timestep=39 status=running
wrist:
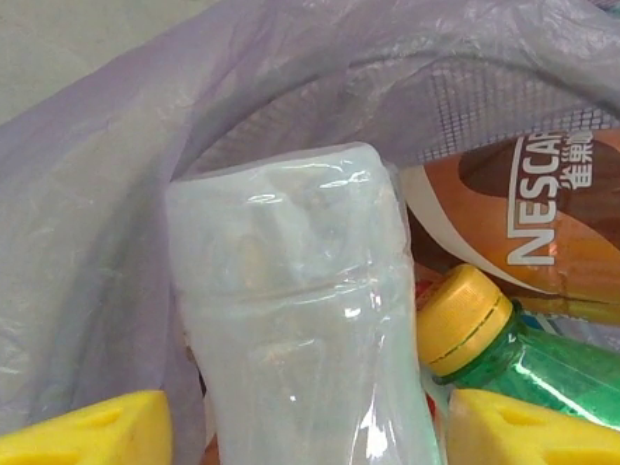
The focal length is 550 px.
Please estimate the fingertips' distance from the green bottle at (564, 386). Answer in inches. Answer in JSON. {"answer_in": 3.2}
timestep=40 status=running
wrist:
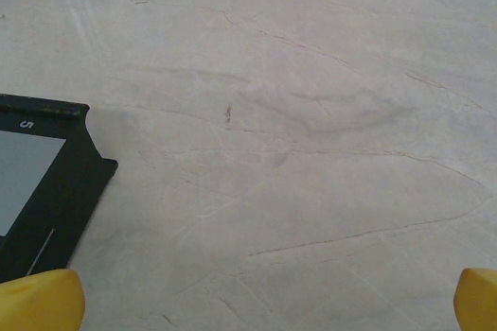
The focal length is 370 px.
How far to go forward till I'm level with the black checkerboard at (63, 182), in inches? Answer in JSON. {"answer_in": 2.2}
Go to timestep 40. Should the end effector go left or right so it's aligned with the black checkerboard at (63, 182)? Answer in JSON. {"answer": "left"}
